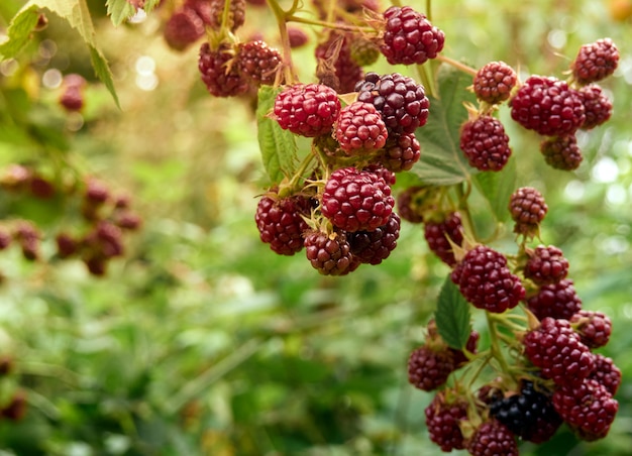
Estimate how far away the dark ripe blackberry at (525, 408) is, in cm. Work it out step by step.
Edge pixels: (497, 390), (552, 436)
Real size ≈ 2.2 cm
Apparent size = sqrt((552 - 497)^2 + (436 - 390)^2) = 72 px
Focal length ≈ 1320 px
Depth = focal length * real size / apparent size = 1320 * 2.2 / 72 = 40.3 cm
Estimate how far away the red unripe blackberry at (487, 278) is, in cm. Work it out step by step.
Edge pixels: (468, 250), (512, 308)
Real size ≈ 2.2 cm
Apparent size = sqrt((512 - 468)^2 + (308 - 250)^2) = 73 px
Depth = focal length * real size / apparent size = 1320 * 2.2 / 73 = 39.8 cm
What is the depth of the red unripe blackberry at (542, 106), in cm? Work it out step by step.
Edge pixels: (509, 106), (584, 106)
Real size ≈ 2.3 cm
Apparent size = 584 - 509 = 75 px
Depth = focal length * real size / apparent size = 1320 * 2.3 / 75 = 40.5 cm
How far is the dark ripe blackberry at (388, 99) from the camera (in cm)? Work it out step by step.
Edge pixels: (357, 98), (428, 98)
Real size ≈ 2.0 cm
Apparent size = 428 - 357 = 71 px
Depth = focal length * real size / apparent size = 1320 * 2.0 / 71 = 37.2 cm
